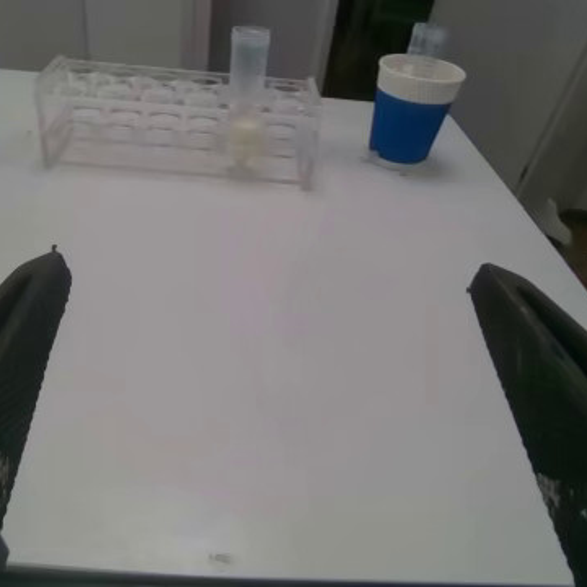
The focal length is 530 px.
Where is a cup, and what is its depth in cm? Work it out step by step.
Location: (419, 80)
Endpoints: (408, 163), (424, 56)
Span in pixels = sqrt((424 - 408)**2 + (163 - 56)**2) = 108 px
Real span ~ 9.7 cm
Distance from the camera = focal length * real span / span in pixels = 530 * 9.7 / 108 = 47.6 cm
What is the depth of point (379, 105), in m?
0.489
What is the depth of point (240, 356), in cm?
31.2
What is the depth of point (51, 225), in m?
0.399
